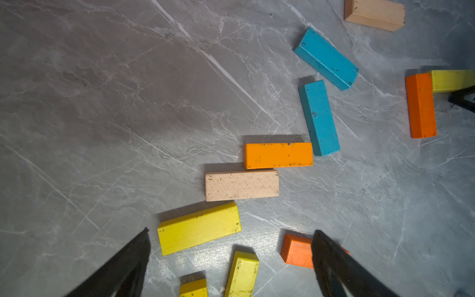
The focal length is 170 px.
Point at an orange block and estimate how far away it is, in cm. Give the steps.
Position in the image: (418, 83)
Endpoints: (417, 74), (424, 137)
Size in the image = √((424 − 417)² + (137 − 74)²) = 63 px
Physical size ≈ 8.8 cm
Distance from the camera = focal length × physical size ÷ size in the image = 170 × 8.8 ÷ 63 = 23.7 cm
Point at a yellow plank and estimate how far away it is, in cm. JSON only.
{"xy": [197, 287], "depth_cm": 18.5}
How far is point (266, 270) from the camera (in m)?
0.212
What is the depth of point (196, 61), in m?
0.198
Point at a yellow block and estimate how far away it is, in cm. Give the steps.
Position in the image: (193, 229)
Endpoints: (159, 240), (239, 217)
Size in the image = √((239 − 159)² + (240 − 217)²) = 83 px
Physical size ≈ 8.7 cm
Distance from the camera = focal length × physical size ÷ size in the image = 170 × 8.7 ÷ 83 = 17.8 cm
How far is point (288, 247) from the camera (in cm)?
20.6
